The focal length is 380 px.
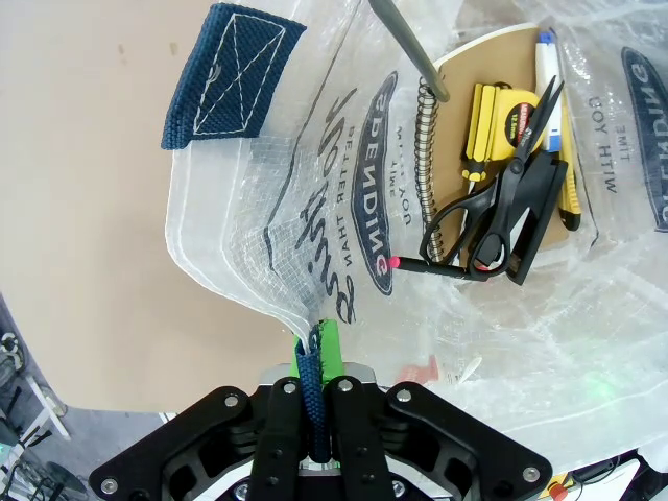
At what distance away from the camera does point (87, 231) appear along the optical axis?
341 mm

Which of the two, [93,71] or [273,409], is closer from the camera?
[273,409]

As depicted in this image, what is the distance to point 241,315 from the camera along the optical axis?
0.371 m

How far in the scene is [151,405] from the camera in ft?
1.358

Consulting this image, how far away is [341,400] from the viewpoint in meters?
0.105

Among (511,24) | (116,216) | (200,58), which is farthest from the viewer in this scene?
(116,216)

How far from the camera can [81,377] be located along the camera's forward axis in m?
0.402

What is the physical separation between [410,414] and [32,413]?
256.5 cm

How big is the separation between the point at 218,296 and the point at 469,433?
31.1 centimetres

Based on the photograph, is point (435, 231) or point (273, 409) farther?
point (435, 231)

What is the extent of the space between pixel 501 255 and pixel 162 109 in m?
0.325

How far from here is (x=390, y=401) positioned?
4.11 inches

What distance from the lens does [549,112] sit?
10.30 inches

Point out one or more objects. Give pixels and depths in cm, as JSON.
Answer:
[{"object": "spiral notebook", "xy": [451, 137], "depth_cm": 29.4}]

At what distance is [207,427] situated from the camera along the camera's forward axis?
9.5cm

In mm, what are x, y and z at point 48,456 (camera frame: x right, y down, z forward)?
(-1768, 1263, 1706)

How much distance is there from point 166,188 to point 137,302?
5.06 inches

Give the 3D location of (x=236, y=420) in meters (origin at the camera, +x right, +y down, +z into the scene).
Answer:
(-0.026, 0.046, 0.100)
